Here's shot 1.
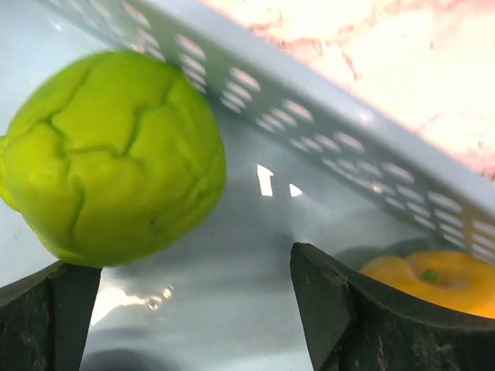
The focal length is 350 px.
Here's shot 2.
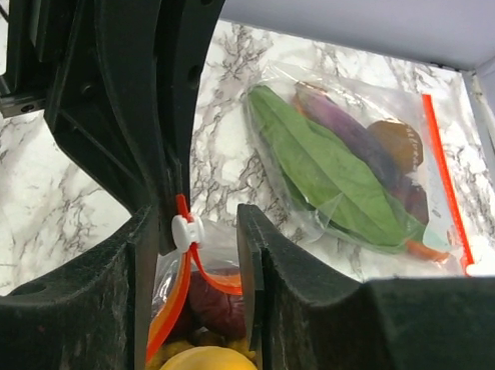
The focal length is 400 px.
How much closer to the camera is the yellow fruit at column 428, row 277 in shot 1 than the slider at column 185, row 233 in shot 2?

2.5 centimetres

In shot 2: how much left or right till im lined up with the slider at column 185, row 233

Left by 0.6 centimetres

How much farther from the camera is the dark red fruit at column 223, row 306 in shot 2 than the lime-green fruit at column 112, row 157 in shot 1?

23.9 centimetres

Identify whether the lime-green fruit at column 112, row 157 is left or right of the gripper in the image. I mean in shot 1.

Left

